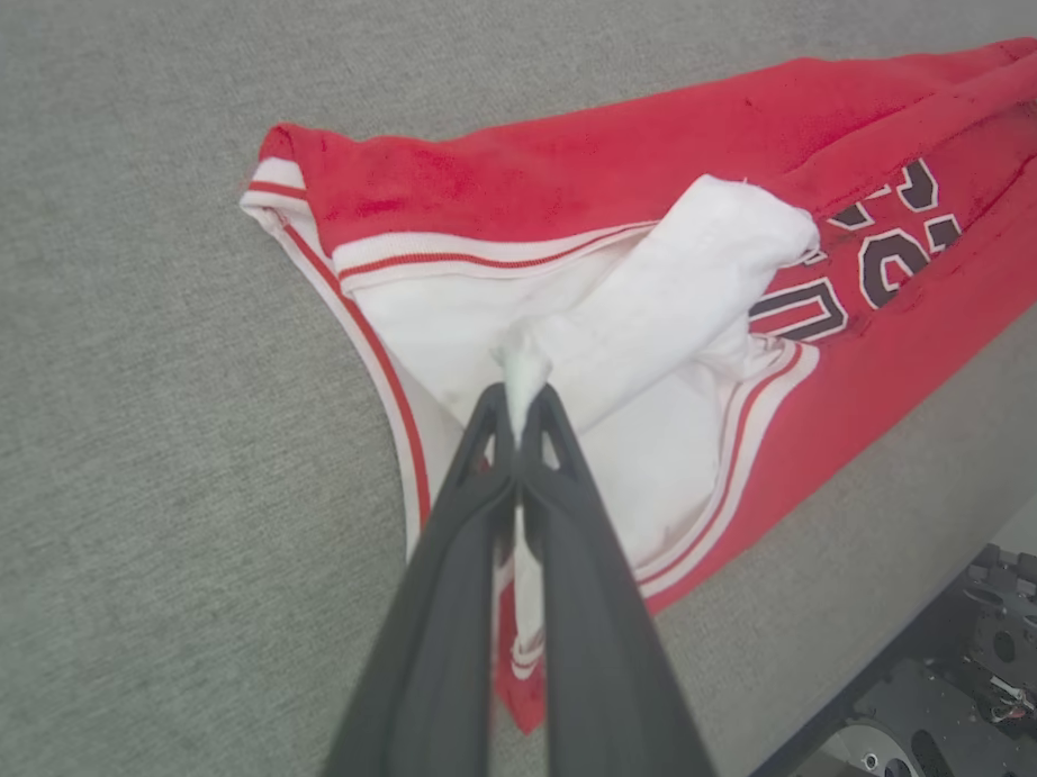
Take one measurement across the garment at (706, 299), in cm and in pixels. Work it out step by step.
True size ≈ 20.3 cm
Endpoints: (678, 90), (740, 552)
Apparent size = sqrt((740 - 678)^2 + (552 - 90)^2) = 466 px
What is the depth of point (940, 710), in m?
0.48
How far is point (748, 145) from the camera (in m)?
0.26
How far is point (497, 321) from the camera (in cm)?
19.2
